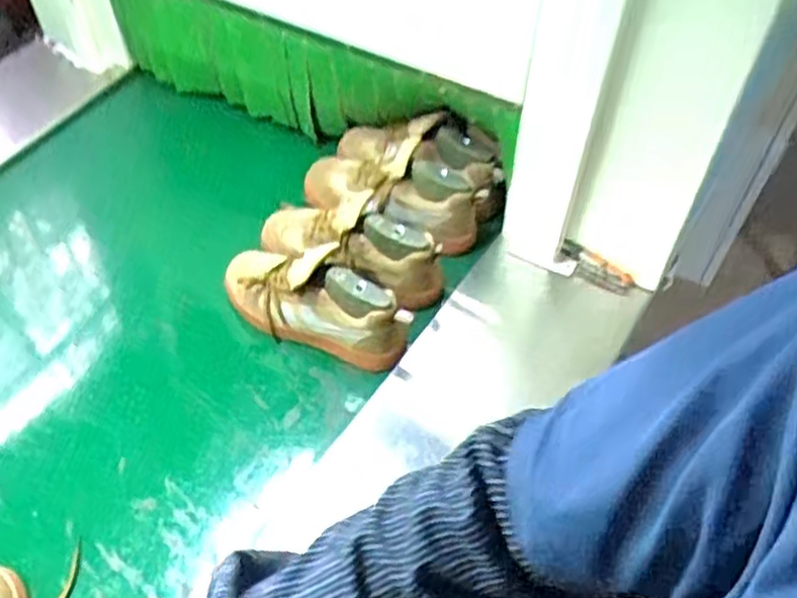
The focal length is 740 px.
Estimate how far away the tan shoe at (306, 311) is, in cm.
96.9
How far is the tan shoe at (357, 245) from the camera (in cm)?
101.0
